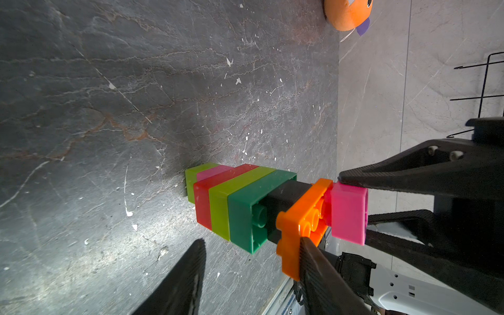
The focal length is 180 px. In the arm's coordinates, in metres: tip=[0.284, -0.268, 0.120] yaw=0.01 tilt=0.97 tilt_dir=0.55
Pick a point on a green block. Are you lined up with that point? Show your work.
Green block: pixel (245, 204)
Spot straight below the gripper: (160, 207)
Gap right in the picture ~ 0.006 m
Gap up in the picture ~ 0.021 m
Picture right, in the arm's axes = (cos(yaw), sin(yaw)) = (cos(0.01), sin(0.01)) = (1.000, 0.010)
Picture up, in the arm's axes = (-sin(yaw), cos(yaw)) = (-0.010, 1.000)
Move = gap right * picture right + gap up * picture up = 0.006 * (1.000, 0.010) + 0.021 * (-0.010, 1.000) = (0.006, 0.021) m
Goal = tip + move = (0.284, -0.268) + (0.006, 0.021) = (0.290, -0.247) m
Length of the move = sqrt(0.006**2 + 0.021**2) = 0.022 m
Lined up (within 0.02 m)? 0.022 >= 0.02, so no
